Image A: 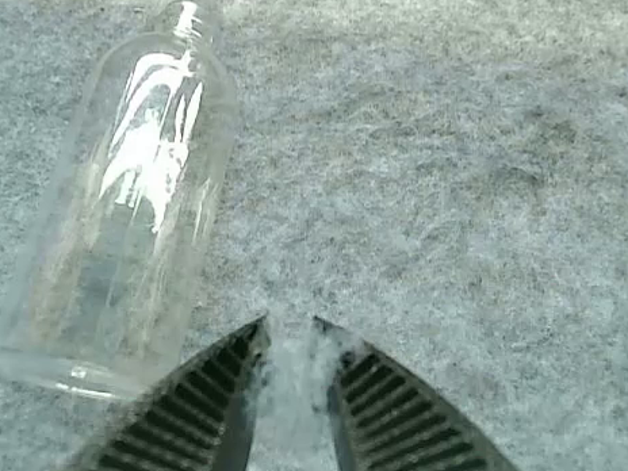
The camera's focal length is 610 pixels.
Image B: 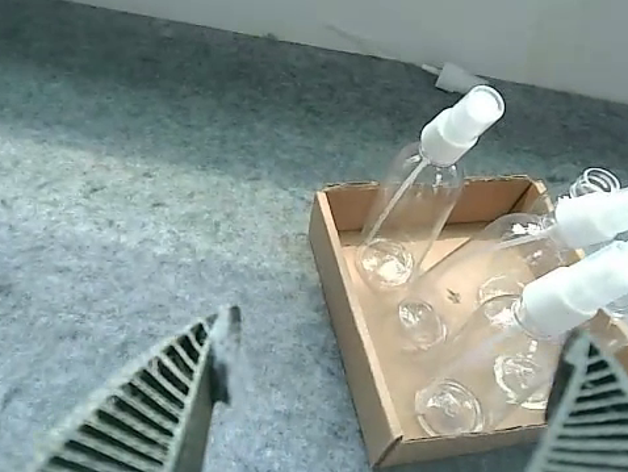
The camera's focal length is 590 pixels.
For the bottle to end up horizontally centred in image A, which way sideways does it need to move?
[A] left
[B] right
[B]
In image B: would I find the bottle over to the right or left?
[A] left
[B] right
[B]
